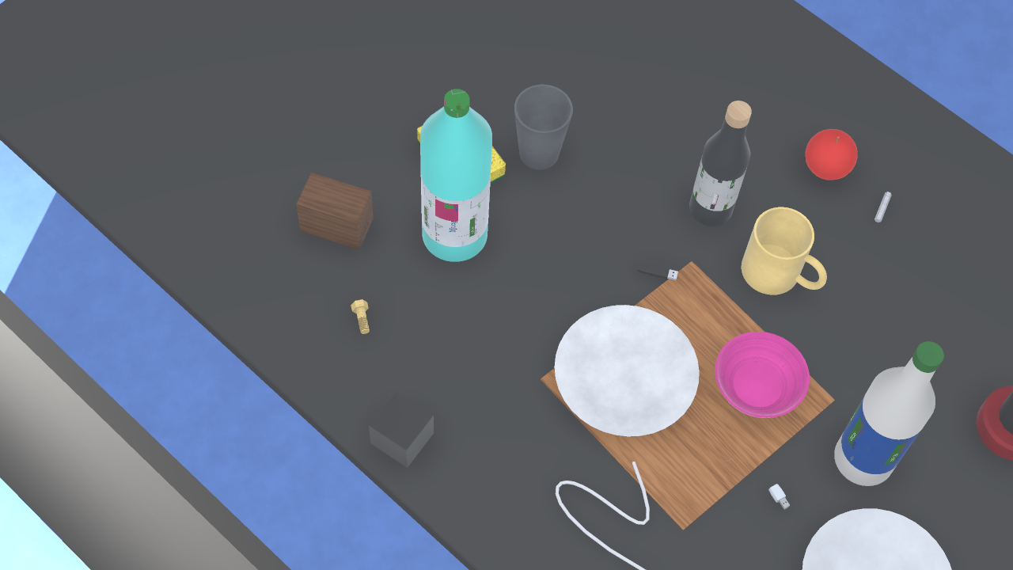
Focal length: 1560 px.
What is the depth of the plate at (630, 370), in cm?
199.6
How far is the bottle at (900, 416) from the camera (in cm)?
177.6
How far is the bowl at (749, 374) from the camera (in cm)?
195.8
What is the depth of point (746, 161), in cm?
199.9
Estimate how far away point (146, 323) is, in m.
2.970
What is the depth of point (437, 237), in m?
2.031
